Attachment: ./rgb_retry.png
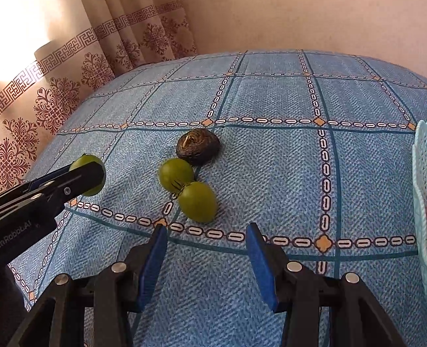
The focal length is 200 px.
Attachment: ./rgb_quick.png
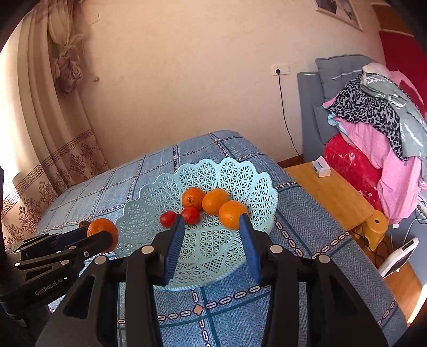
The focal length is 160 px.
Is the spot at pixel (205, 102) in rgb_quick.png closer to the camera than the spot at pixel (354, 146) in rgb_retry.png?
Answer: No.
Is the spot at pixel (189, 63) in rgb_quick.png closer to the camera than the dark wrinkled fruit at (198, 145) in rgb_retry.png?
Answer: No.
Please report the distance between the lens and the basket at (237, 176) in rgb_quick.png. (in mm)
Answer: 249 mm.
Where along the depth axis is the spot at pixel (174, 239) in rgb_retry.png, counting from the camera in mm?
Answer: 147 mm.
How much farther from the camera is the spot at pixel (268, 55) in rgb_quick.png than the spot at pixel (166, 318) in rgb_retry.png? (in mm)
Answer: 867 mm.
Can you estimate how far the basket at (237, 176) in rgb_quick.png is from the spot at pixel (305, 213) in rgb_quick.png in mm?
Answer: 115 mm.
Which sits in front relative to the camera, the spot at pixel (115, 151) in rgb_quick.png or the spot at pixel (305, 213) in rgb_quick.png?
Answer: The spot at pixel (305, 213) in rgb_quick.png.
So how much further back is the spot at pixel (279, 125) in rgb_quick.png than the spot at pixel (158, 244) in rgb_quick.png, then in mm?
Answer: 1200 mm.
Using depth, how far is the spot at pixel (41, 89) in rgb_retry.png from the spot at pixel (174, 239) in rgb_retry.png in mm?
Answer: 463 mm.
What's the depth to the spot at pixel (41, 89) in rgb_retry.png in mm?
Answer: 308 mm.
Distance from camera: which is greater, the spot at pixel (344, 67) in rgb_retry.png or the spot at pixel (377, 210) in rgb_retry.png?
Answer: The spot at pixel (344, 67) in rgb_retry.png.
